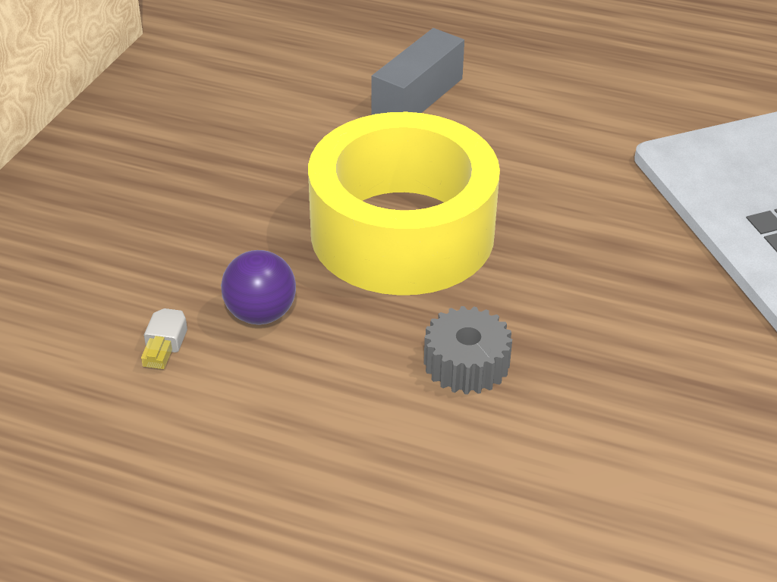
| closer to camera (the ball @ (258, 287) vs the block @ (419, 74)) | ball |
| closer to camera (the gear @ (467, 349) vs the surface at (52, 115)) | gear @ (467, 349) |
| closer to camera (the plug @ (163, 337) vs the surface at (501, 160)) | plug @ (163, 337) |
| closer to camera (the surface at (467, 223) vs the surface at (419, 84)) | surface at (467, 223) |
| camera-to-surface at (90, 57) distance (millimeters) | 862 |
